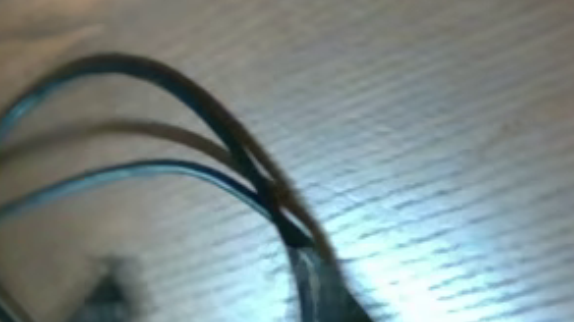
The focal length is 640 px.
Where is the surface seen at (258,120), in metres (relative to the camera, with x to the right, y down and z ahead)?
(-0.010, -0.013, 0.208)

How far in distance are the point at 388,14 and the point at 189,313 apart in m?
0.12

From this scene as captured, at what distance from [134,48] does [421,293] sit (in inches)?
4.80

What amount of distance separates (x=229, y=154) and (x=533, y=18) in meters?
0.10

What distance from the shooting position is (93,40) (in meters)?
0.21

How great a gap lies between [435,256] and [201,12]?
0.11 metres

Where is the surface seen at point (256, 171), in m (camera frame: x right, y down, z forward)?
(-0.011, 0.003, 0.212)

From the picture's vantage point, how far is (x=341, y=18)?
0.643 ft

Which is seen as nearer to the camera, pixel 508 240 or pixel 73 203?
pixel 508 240

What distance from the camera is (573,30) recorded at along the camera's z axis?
0.613 feet

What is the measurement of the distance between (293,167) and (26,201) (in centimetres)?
10.1

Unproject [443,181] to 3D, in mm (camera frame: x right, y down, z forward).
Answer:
(46, 6, 203)

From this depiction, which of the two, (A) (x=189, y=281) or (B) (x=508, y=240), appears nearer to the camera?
(B) (x=508, y=240)

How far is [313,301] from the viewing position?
0.22 metres

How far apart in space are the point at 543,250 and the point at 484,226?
18 mm

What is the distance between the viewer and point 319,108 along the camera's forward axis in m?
0.20

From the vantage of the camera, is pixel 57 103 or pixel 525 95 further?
pixel 57 103

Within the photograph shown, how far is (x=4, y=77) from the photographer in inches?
8.65

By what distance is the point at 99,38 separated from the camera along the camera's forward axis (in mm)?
210

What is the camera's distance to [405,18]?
0.633ft

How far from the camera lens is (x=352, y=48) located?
0.649ft
